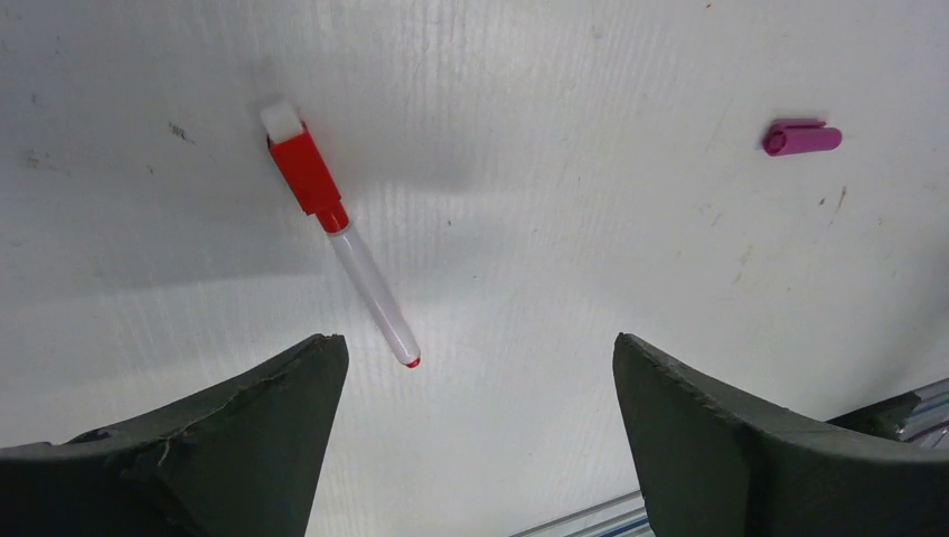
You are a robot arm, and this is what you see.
How far should the end effector advance along its axis to be level with the red pen? Round it.
Looks like 3 centimetres.
Gripper needs to go left or right to reach the magenta cap at pixel <801, 138>?
Right, judging by the image.
The distance from the gripper fingertips to the red cap at pixel <304, 175> is what? Round it.
7 centimetres.
How far does the hand need to go straight ahead to be even with the magenta cap at pixel <801, 138>? Round it.
11 centimetres in the pointing direction.
Follow the gripper's pointing line: does it get within 2 centimetres of the red pen? Yes or no?
no
